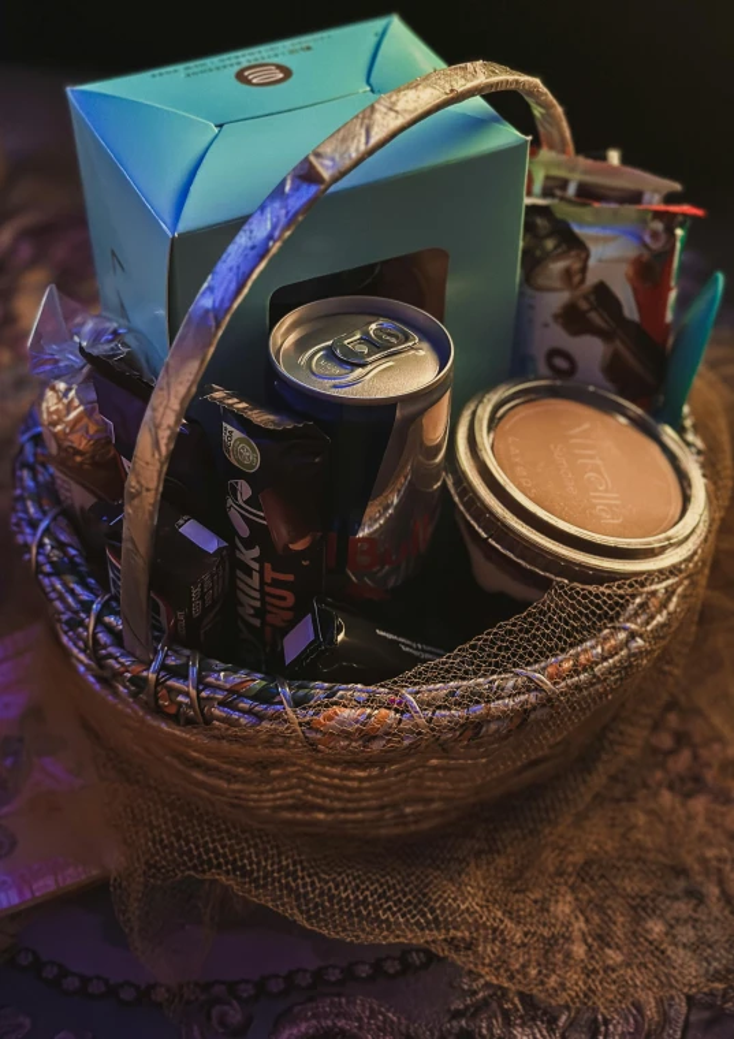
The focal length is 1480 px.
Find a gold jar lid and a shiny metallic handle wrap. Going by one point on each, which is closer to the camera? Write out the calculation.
Gold jar lid: pixel (577, 483), depth ≈ 56.6 cm
Shiny metallic handle wrap: pixel (248, 271), depth ≈ 44.4 cm
Depths: 44.4 < 56.6
Closer to the camera: shiny metallic handle wrap
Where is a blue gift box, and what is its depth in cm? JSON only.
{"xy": [249, 144], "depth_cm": 53.5}
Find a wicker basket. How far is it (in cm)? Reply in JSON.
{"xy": [331, 723], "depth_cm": 48.9}
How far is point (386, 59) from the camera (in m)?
0.589
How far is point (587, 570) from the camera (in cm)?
53.1
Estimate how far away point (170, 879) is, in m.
0.544
